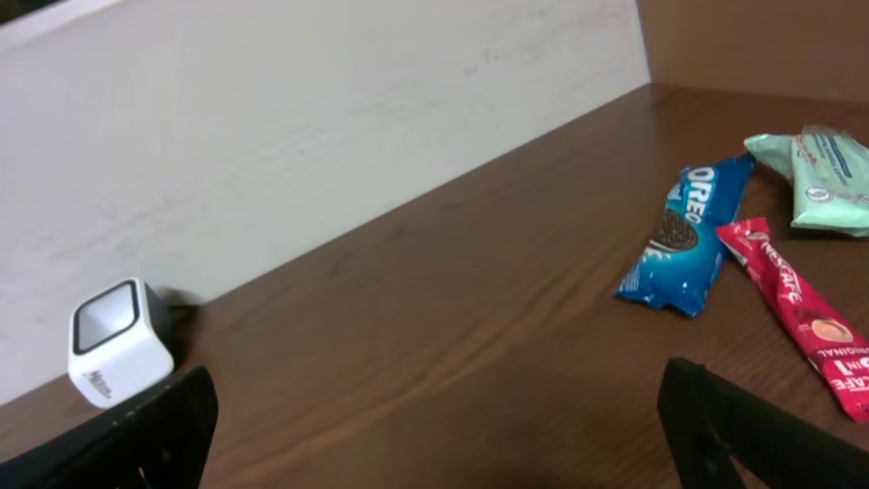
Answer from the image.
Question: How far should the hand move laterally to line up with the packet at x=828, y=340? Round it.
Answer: right: 22 centimetres

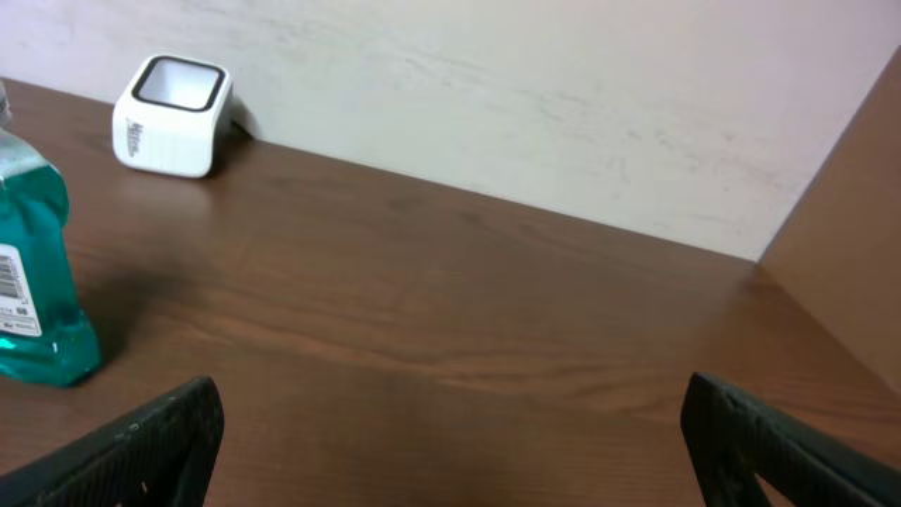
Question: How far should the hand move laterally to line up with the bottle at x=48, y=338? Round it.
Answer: left: 20 centimetres

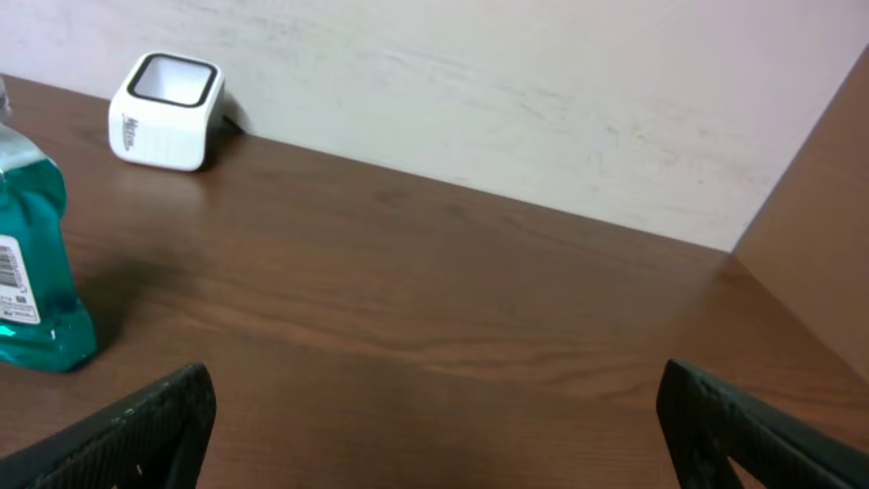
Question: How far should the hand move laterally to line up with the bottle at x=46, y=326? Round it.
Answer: left: 20 centimetres

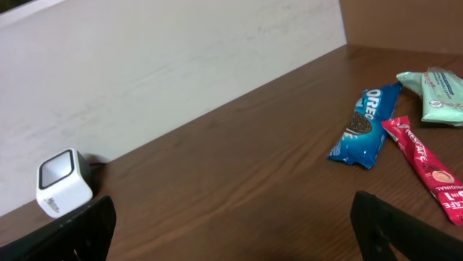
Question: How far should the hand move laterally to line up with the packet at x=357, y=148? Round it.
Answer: right: 16 centimetres

